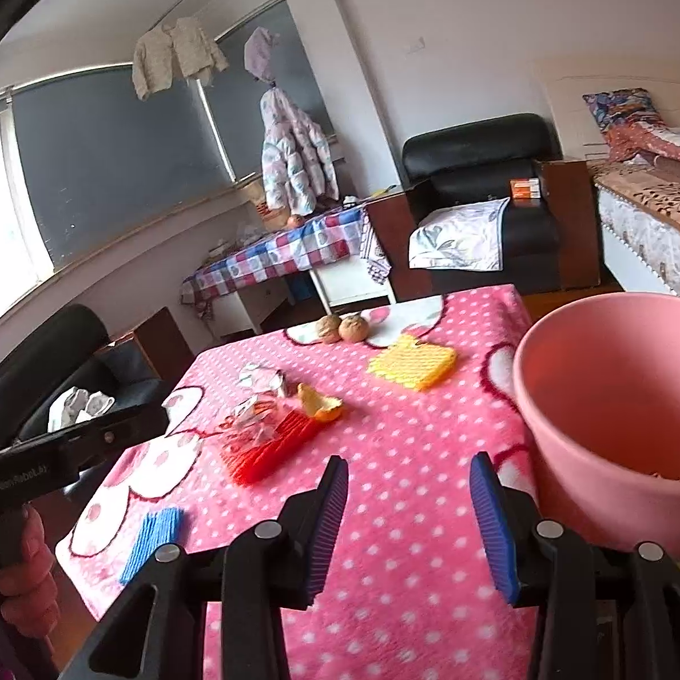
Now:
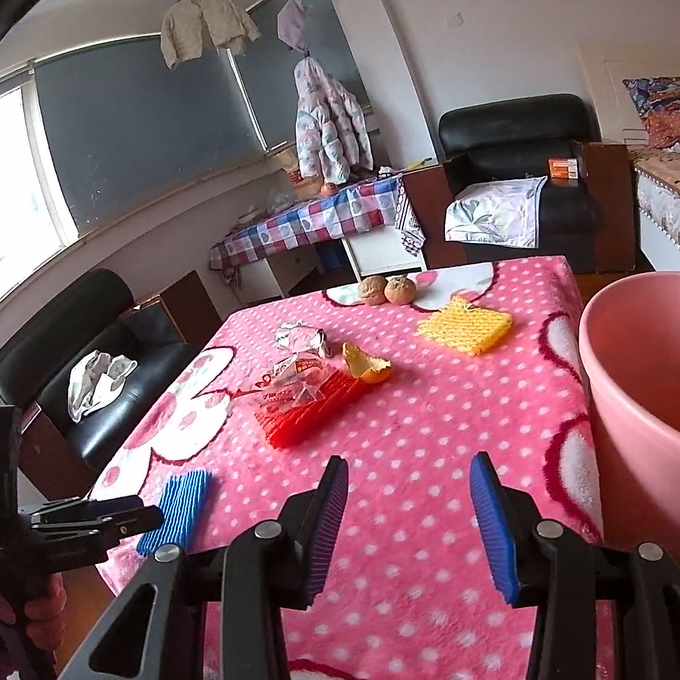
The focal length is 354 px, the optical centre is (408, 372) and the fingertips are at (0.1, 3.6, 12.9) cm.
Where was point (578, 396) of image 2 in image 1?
[514, 426]
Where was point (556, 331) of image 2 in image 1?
[497, 363]
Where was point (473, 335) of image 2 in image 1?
[418, 371]
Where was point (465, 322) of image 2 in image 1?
[412, 358]
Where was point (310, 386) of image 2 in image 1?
[267, 427]
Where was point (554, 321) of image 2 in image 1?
[496, 352]
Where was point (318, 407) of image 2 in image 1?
[276, 446]
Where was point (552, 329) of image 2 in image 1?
[494, 361]
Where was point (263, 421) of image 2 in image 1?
[228, 460]
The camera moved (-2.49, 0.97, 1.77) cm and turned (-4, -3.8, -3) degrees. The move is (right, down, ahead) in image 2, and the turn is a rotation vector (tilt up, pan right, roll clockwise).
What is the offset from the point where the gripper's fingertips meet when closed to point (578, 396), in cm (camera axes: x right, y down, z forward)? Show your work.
Match in image 1: (514, 426)
Lens distortion: too large to triangulate
Depth ≈ 21.5 cm
Right of the camera ≈ 11.3 cm
Down from the camera ≈ 1.6 cm
From the fingertips = (right, down, depth) - fingertips = (11.3, 1.6, 21.5) - (0.1, 3.6, 12.9) = (11.2, -2.0, 8.6) cm
Is that point where the fingertips would close? no
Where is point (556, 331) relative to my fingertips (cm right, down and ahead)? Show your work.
Match in image 1: (497, 363)
Lens distortion: too large to triangulate
Depth ≈ 27.0 cm
Right of the camera ≈ 12.1 cm
Down from the camera ≈ -3.4 cm
From the fingertips = (right, down, depth) - fingertips = (12.1, -3.4, 27.0) - (0.1, 3.6, 12.9) = (12.0, -7.0, 14.1) cm
Is that point where the fingertips would close? no
